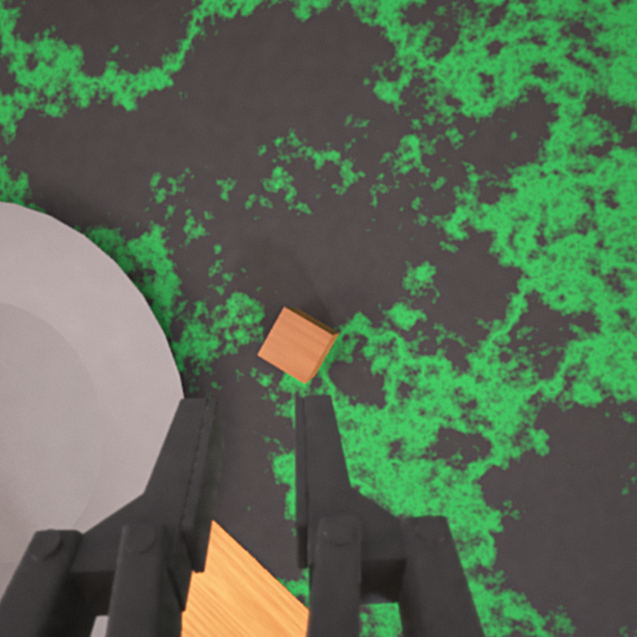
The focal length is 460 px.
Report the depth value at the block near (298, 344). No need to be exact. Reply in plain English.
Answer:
Maybe 0.20 metres.
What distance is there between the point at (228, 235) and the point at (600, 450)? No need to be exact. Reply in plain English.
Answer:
Somewhere around 0.20 metres.
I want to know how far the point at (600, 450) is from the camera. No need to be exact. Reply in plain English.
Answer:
Its depth is about 0.21 metres.
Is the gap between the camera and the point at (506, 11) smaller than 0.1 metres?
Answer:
No
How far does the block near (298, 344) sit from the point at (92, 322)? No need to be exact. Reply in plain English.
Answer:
Estimated: 0.11 metres.
